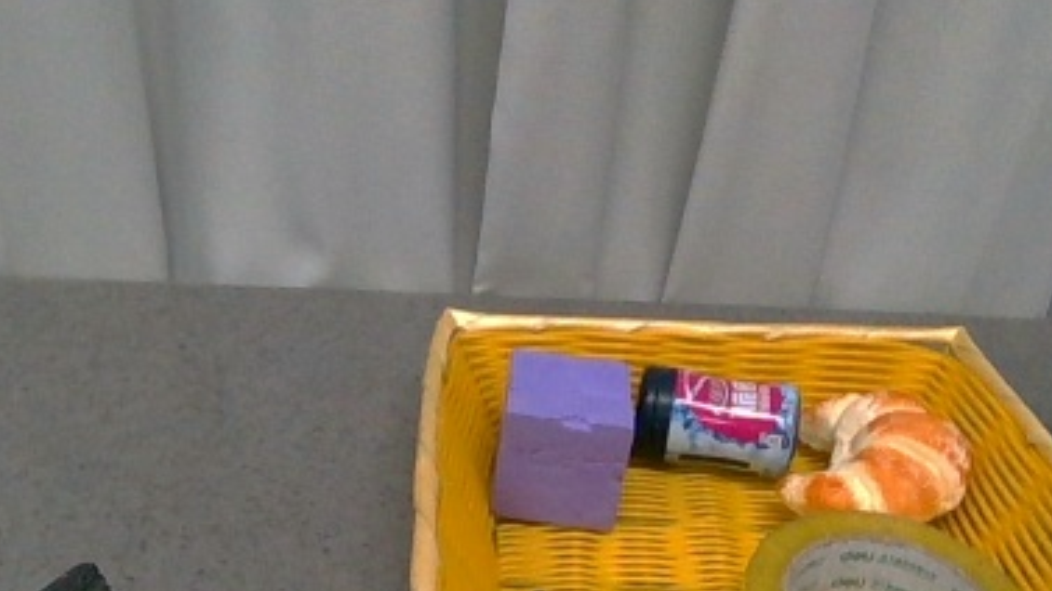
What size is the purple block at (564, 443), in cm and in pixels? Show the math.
Real span ≈ 7.8 cm
Edges: (554, 521), (577, 359)
Span in the image = sqrt((577 - 554)^2 + (521 - 359)^2) = 164 px
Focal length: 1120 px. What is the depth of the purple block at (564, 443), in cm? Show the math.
Depth = focal length * real span / span in the image = 1120 * 7.8 / 164 = 53.3 cm
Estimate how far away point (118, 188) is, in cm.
69.1
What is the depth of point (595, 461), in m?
0.505
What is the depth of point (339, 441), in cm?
59.4
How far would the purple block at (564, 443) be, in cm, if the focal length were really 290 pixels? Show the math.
Depth = focal length * real span / span in the image = 290 * 7.8 / 164 = 13.8 cm
